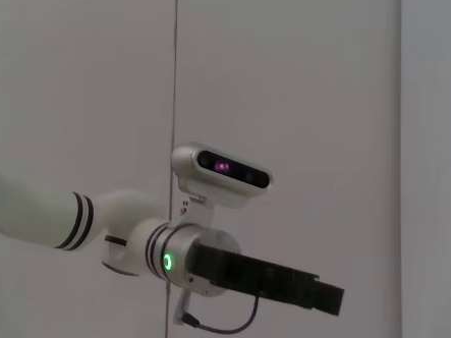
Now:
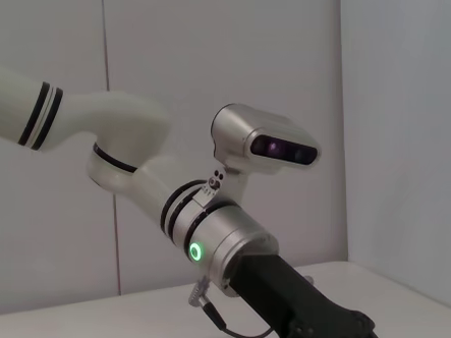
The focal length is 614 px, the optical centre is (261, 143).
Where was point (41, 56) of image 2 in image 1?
[112, 164]
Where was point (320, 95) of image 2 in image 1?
[379, 214]
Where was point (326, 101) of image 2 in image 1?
[385, 221]
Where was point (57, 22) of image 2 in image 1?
[131, 134]
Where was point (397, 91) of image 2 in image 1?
out of view
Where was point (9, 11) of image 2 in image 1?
[88, 122]
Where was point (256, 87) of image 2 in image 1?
[315, 203]
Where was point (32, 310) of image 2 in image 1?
out of view
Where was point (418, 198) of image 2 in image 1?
out of view
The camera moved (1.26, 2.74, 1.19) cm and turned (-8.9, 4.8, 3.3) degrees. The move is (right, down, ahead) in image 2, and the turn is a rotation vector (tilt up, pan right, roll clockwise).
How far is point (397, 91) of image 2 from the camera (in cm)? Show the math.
Same point in image 1: out of view, so can't triangulate
Depth ≈ 86.5 cm
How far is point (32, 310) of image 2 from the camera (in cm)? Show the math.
Same point in image 1: out of view, so can't triangulate
Depth ≈ 87.1 cm
